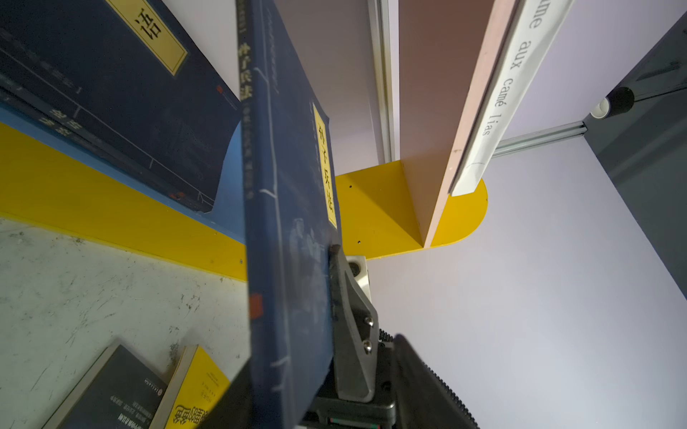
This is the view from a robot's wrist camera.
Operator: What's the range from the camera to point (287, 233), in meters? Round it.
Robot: Somewhere near 0.08 meters.
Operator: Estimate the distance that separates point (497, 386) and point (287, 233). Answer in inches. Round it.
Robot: Somewhere around 29 inches.
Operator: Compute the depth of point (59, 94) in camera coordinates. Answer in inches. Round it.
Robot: I'd estimate 5 inches.
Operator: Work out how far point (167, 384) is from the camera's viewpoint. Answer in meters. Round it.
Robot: Maybe 0.33 meters.
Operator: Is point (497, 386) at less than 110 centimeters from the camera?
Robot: yes
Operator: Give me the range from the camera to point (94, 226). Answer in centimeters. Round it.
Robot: Point (94, 226) sits about 28 centimeters away.
